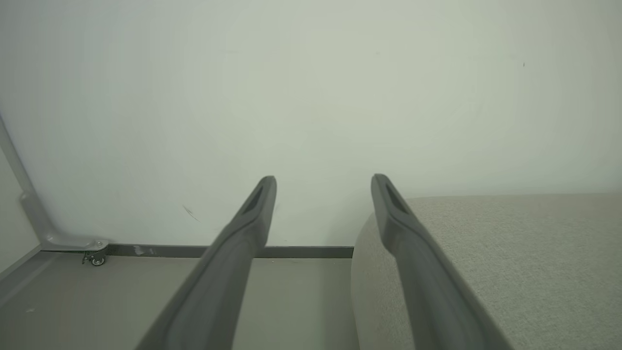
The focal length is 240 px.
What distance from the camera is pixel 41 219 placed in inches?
28.73

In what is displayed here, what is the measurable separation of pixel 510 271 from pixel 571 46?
558 mm

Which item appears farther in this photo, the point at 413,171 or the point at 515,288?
the point at 413,171

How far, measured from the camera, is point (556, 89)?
53.5 cm

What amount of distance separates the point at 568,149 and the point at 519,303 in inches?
23.83

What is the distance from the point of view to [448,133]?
1.964 feet

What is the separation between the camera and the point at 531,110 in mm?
560

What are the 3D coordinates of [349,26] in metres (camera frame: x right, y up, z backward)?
(0.076, 0.347, -0.499)

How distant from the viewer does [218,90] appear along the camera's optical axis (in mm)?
574

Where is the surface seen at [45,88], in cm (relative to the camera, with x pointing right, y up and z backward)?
(-68.7, 26.8, -58.3)

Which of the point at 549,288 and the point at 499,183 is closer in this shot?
the point at 549,288

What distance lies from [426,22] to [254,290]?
78.7cm

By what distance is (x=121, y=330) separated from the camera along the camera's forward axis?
588 millimetres

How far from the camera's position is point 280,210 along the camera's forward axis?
0.73 meters

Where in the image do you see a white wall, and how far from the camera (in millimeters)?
[311,96], 571 millimeters

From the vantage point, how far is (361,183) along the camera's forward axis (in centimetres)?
67.7

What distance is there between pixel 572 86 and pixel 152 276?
123.0 cm
